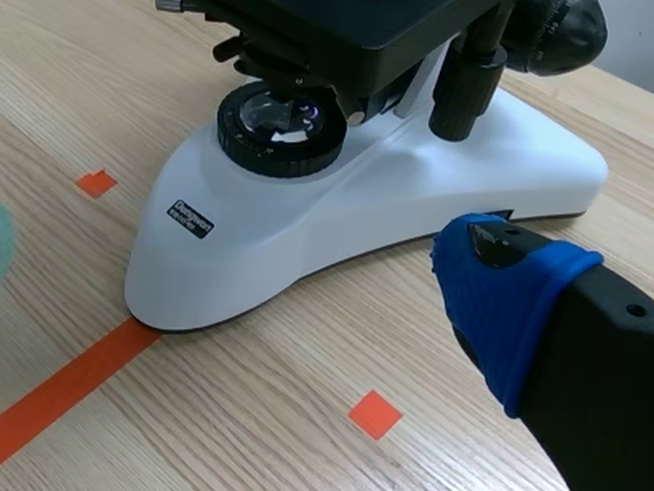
Query: From where the camera sits, does the spot at pixel column 477, row 5 lie nearer than the spot at pixel column 421, row 411? Return a boolean.
Result: true
Query: How far from the camera would you say the spot at pixel column 554, row 31 is?
Result: 0.312 m
Query: what depth is the spot at pixel column 58, row 397 at
Result: 0.288 m
Query: distance from camera to the spot at pixel column 478, row 447?
Result: 0.311 m
Query: Estimate how far from the lens the spot at pixel column 191, row 349 is.
Result: 0.317 m
